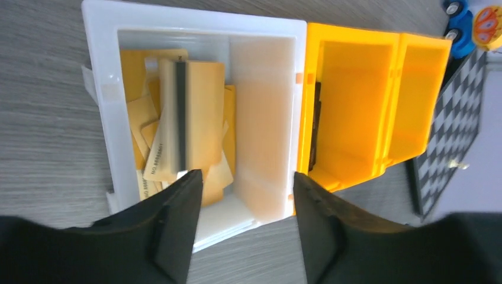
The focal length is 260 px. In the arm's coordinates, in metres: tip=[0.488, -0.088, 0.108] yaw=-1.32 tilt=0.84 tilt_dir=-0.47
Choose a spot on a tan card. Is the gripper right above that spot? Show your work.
Tan card: at (204, 72)
Where the gripper would land: (195, 146)
Gap right in the picture ≈ 0.010 m
Gap up in the picture ≈ 0.056 m
Picture right, in the arm's axes = (cos(yaw), sin(yaw)) = (cos(-1.32), sin(-1.32)) = (0.248, -0.969)
Picture up, in the arm's axes = (-sin(yaw), cos(yaw)) = (0.969, 0.248)
Move = gap right × picture right + gap up × picture up = 0.010 × (0.248, -0.969) + 0.056 × (0.969, 0.248) = (0.057, 0.004) m
Target = tip + move = (0.488, -0.088) + (0.057, 0.004) = (0.545, -0.084) m
Distance to move = √(0.057² + 0.004²) = 0.057 m
Lined up (within 0.02 m)? 0.057 ≥ 0.02, so no
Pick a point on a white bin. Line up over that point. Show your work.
White bin: at (182, 29)
Where the gripper would land: (195, 146)
Gap right in the picture ≈ -0.030 m
Gap up in the picture ≈ 0.076 m
Picture right, in the arm's axes = (cos(yaw), sin(yaw)) = (cos(-1.32), sin(-1.32)) = (0.248, -0.969)
Picture up, in the arm's axes = (-sin(yaw), cos(yaw)) = (0.969, 0.248)
Move = gap right × picture right + gap up × picture up = -0.030 × (0.248, -0.969) + 0.076 × (0.969, 0.248) = (0.066, 0.048) m
Target = tip + move = (0.488, -0.088) + (0.066, 0.048) = (0.554, -0.040) m
Distance to move = √(0.066² + 0.048²) = 0.082 m
Lined up to begin with (within 0.02 m)? 0.082 ≥ 0.02, so no
